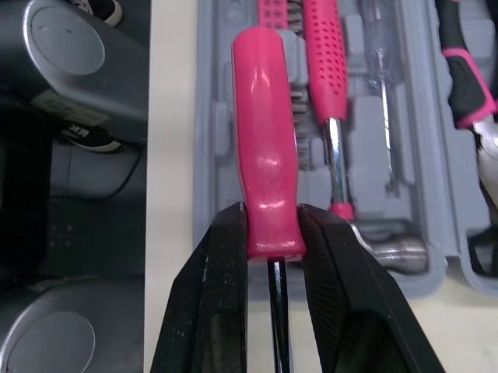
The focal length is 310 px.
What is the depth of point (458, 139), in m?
0.157
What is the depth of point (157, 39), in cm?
18.1
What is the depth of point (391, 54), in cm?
16.9
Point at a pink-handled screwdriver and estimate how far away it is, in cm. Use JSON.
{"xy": [267, 148], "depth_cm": 9.8}
